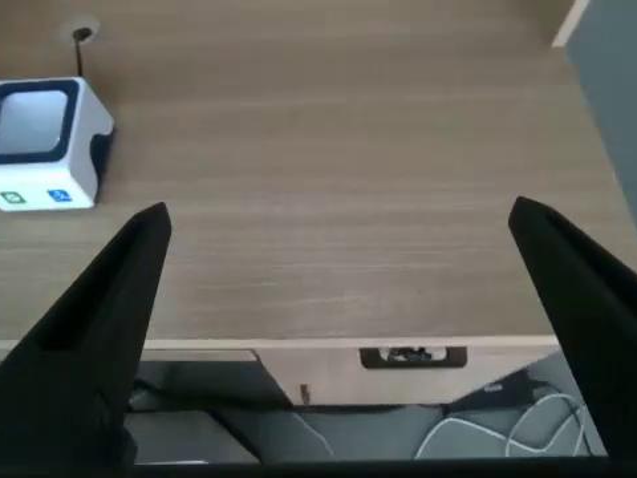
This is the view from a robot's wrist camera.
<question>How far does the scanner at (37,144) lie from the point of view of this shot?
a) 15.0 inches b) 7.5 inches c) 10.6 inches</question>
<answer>a</answer>
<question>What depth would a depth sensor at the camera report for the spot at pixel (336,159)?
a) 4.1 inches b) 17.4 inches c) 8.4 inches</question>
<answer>b</answer>
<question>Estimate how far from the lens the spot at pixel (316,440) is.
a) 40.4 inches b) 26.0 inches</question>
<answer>a</answer>
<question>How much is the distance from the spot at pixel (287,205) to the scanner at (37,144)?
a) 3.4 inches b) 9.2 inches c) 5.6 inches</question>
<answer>b</answer>
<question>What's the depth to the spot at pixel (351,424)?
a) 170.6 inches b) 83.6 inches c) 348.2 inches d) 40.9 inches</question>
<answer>d</answer>
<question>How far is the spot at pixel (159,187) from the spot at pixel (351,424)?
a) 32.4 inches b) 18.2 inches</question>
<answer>a</answer>
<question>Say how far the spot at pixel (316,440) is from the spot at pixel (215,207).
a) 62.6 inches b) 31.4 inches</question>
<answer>b</answer>
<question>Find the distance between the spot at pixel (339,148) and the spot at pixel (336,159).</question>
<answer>0.6 inches</answer>
